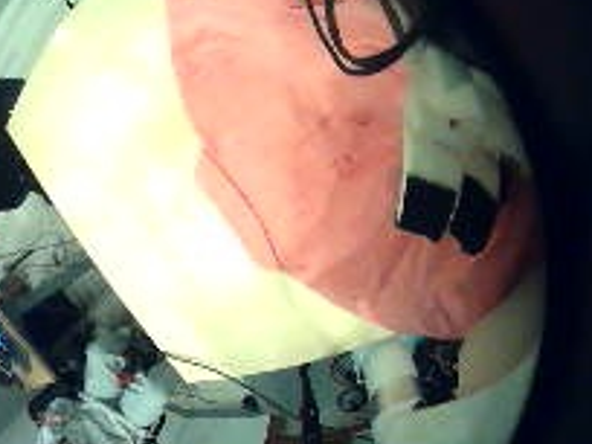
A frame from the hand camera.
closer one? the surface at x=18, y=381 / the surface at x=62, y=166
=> The surface at x=62, y=166.
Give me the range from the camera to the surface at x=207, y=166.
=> About 10.3 in.
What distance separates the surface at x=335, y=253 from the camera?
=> About 11.2 in.
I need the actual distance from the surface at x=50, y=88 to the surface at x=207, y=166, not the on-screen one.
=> About 13.7 in.
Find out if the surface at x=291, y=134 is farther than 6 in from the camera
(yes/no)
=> Yes.
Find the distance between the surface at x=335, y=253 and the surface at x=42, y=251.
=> About 84.7 in.
